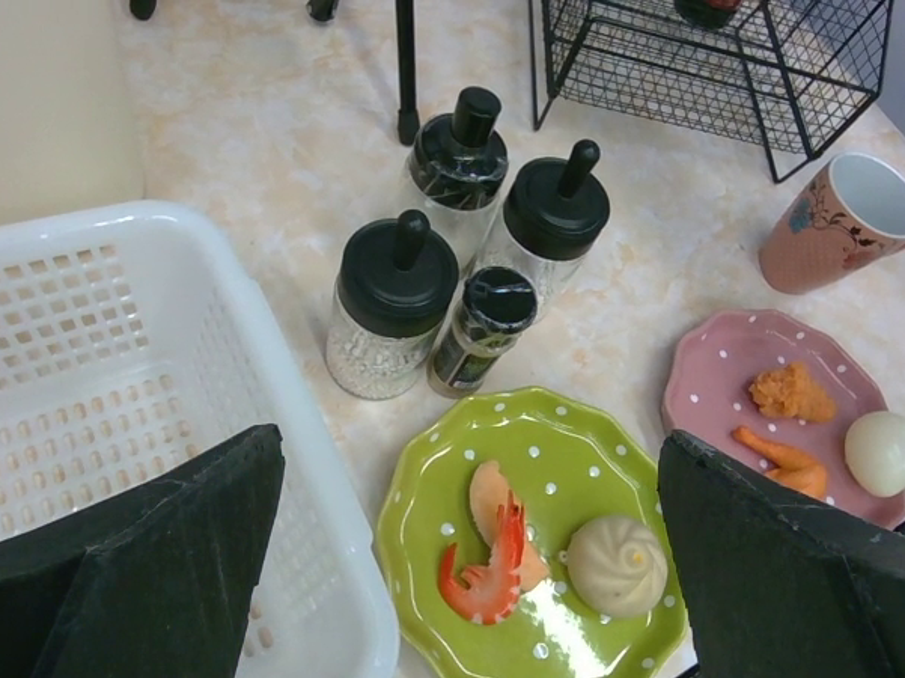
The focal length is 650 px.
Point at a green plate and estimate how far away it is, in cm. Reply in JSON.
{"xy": [562, 663], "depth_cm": 36.7}
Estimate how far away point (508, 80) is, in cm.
59.1
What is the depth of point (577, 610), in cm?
38.2
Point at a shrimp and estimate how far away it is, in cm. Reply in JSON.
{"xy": [482, 601], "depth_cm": 36.1}
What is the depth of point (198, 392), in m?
0.36
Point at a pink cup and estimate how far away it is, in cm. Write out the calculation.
Location: (854, 219)
Opposite edges: (814, 176), (856, 269)
Size in pixels = √((856 - 814)² + (269 - 176)²) = 102 px
Real size ≈ 7.8 cm
Distance = focal length × real size / size in pixels = 650 × 7.8 / 102 = 49.7 cm
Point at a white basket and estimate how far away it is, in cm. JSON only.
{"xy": [51, 350], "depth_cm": 34.6}
